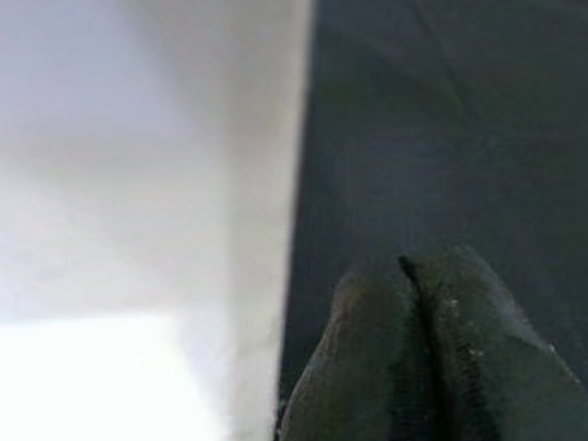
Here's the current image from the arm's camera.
(1) If I'm looking through this camera, how far away is the spot at pixel [23, 138]?
Solution: around 5.1 cm
(2) What's the range from the camera to the spot at pixel [230, 47]?
Solution: around 4.5 cm
(3) Tell me the distance from the viewpoint to the spot at pixel [428, 287].
Solution: around 7.7 cm
(4) Give me the direct distance from the spot at pixel [230, 47] to the spot at pixel [484, 370].
Solution: around 4.2 cm
